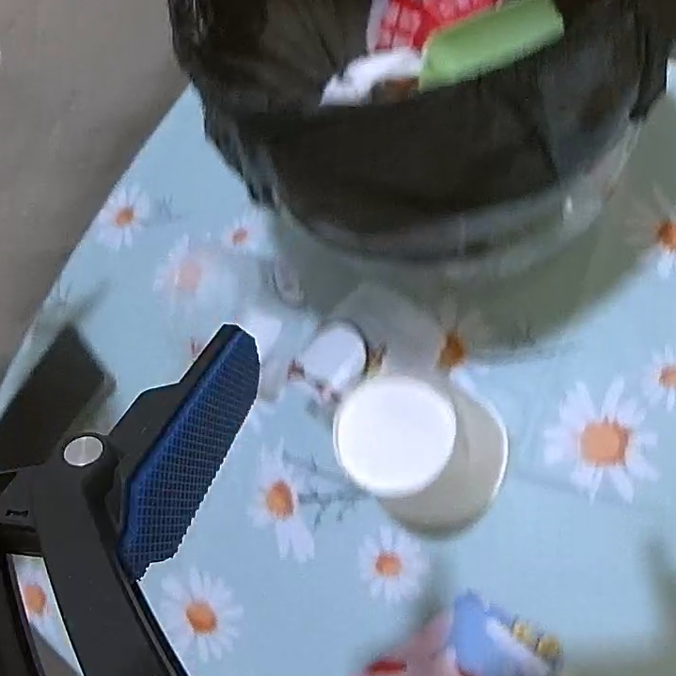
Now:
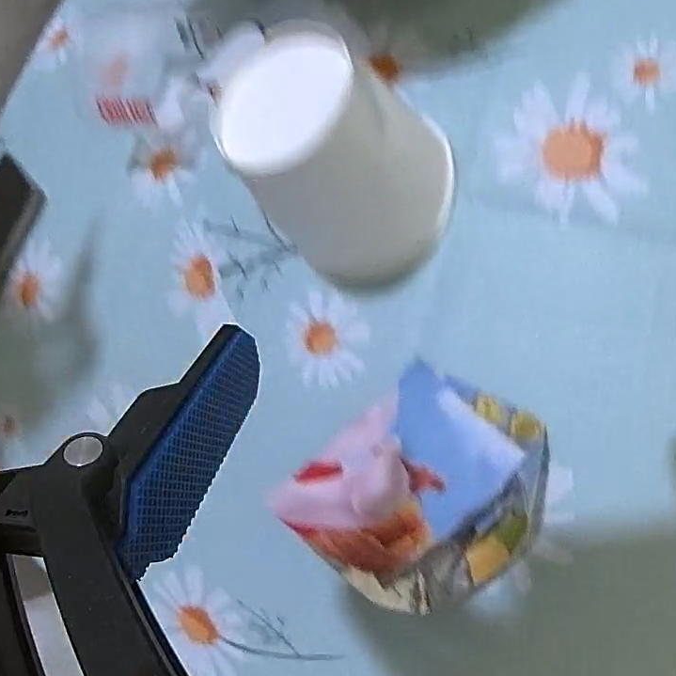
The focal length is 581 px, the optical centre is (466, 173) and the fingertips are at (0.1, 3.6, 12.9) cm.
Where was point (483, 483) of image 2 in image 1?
out of view
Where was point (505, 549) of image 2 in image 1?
out of view
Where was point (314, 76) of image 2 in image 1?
[421, 416]
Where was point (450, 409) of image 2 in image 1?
[494, 632]
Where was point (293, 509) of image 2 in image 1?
out of view
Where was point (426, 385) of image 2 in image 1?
[475, 611]
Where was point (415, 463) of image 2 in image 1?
[466, 669]
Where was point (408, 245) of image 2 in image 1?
[467, 508]
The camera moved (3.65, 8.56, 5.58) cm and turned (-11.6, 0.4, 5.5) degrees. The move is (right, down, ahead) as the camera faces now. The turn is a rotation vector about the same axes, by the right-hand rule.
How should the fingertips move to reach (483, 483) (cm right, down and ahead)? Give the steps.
In image 1: out of view, so can't triangulate
Estimated depth ~ 16.9 cm
Right of the camera ~ 0.6 cm
Down from the camera ~ 10.1 cm
Offset = (right, down, depth) - fingertips = (0.6, 10.1, 16.9) - (0.1, 3.6, 12.9) = (0.5, 6.5, 4.0) cm
Between the fingers? no
